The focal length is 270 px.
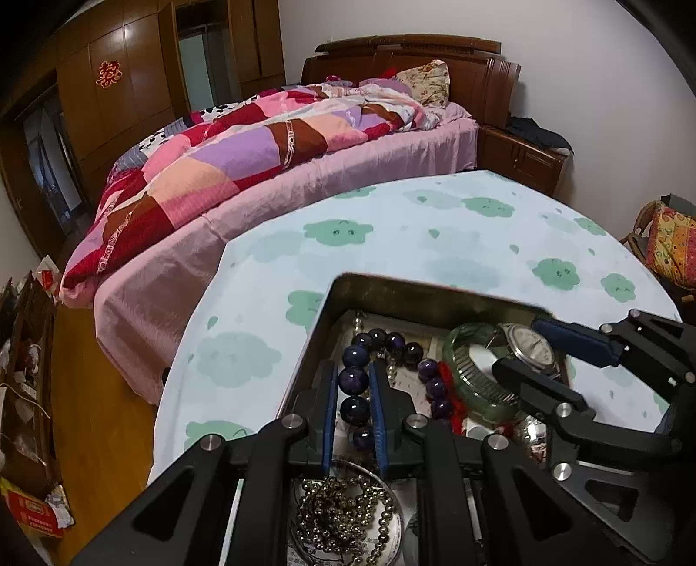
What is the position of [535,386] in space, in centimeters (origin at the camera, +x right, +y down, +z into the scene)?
(8.2, 3.9, 9.5)

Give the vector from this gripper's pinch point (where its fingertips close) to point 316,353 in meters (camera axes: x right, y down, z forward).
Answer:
(-0.019, -0.004, 0.020)

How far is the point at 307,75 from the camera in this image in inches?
75.76

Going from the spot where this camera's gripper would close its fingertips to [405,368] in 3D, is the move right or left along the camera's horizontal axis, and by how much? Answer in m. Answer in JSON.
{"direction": "right", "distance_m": 0.035}

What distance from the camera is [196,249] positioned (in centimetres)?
58.5

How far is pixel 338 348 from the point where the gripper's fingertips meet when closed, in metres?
0.05

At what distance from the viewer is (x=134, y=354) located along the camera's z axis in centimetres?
55.1

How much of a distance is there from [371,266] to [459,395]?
0.13 m

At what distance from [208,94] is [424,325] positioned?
403.0 centimetres

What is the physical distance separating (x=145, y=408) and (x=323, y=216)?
3.244 ft

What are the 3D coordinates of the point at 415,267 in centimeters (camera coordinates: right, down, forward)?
(5.5, -2.8, 22.6)

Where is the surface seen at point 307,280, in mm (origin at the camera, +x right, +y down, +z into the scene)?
(-35, -16, 217)

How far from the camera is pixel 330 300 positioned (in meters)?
0.16

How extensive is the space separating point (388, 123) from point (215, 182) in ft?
2.53

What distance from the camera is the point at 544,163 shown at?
1.00 metres

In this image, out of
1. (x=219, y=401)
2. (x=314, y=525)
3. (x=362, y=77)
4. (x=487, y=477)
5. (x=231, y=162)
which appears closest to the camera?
(x=487, y=477)

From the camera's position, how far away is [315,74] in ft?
6.09

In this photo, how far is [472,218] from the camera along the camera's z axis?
10.68 inches

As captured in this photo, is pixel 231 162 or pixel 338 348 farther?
pixel 231 162

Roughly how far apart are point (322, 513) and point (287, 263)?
194 mm

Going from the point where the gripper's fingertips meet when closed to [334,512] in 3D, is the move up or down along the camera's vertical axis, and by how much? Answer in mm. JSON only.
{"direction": "down", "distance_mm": 64}

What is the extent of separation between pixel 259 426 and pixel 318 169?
31.03 inches

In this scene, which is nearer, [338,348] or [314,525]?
[314,525]

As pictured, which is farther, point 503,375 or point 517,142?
point 517,142

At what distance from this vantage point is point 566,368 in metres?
0.11

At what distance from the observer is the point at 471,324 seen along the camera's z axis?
0.17m

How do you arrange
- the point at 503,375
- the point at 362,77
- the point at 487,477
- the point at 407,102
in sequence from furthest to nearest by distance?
the point at 362,77 → the point at 407,102 → the point at 503,375 → the point at 487,477
